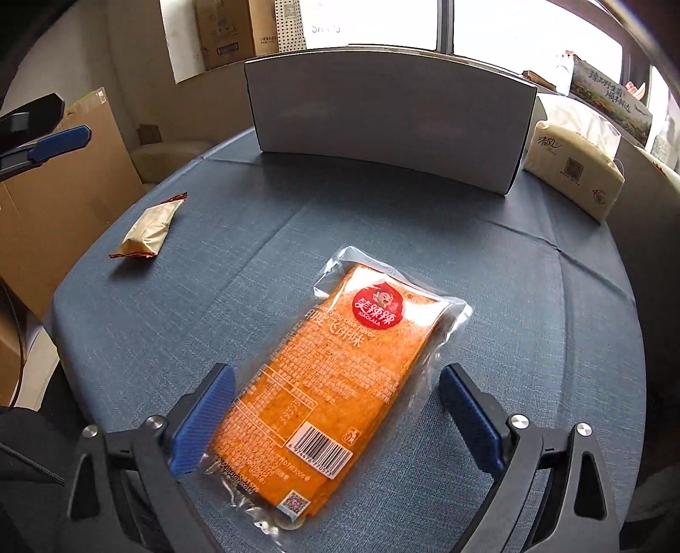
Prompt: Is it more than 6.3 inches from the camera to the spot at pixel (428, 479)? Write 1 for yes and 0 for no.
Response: 0

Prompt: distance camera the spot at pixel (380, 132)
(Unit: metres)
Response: 0.214

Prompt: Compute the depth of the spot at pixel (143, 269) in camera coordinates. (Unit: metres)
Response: 0.173

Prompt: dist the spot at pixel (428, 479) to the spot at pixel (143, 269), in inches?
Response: 9.4

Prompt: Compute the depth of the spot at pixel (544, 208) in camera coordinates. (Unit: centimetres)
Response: 19.9

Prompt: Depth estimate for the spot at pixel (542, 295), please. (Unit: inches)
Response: 5.4

